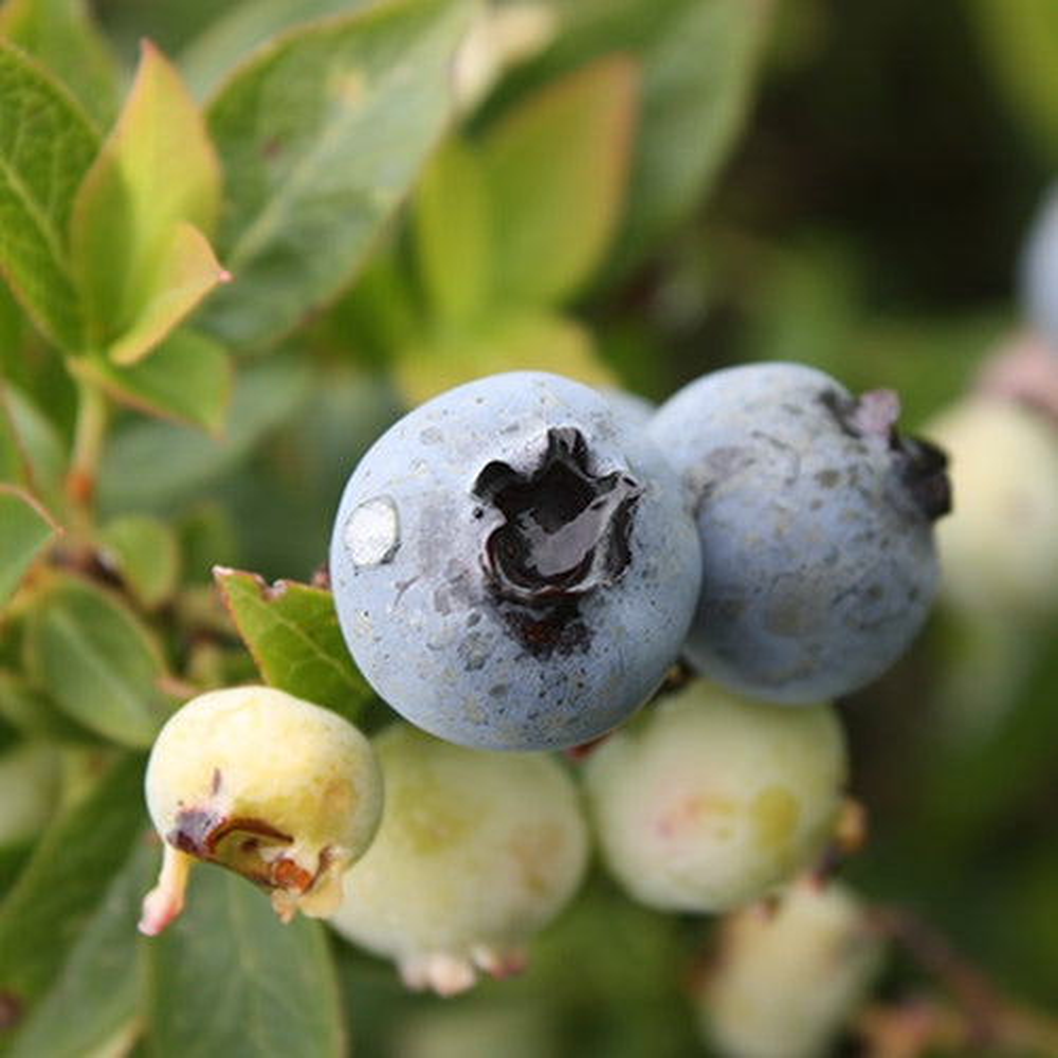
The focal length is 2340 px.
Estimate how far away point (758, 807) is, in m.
0.107
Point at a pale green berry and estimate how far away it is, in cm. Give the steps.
Position in the image: (464, 860)
Edges: (400, 974), (523, 754)
Apparent size = sqrt((523 - 400)**2 + (974 - 754)**2) = 252 px
True size ~ 1.1 cm
Depth = focal length * true size / apparent size = 2340 * 1.1 / 252 = 10.2 cm
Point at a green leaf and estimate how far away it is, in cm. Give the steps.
Position in the image: (149, 219)
Edges: (128, 362), (166, 62)
Apparent size = sqrt((166 - 128)**2 + (362 - 62)**2) = 302 px
True size ~ 1.4 cm
Depth = focal length * true size / apparent size = 2340 * 1.4 / 302 = 10.8 cm
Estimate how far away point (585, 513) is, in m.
0.087
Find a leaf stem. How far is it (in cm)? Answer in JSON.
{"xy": [87, 445], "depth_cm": 11.8}
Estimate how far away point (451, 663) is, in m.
0.087
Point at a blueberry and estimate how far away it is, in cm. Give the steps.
Position in the image: (513, 563)
Edges: (513, 373), (517, 745)
Apparent size = sqrt((517 - 513)**2 + (745 - 373)**2) = 372 px
True size ~ 1.4 cm
Depth = focal length * true size / apparent size = 2340 * 1.4 / 372 = 8.8 cm
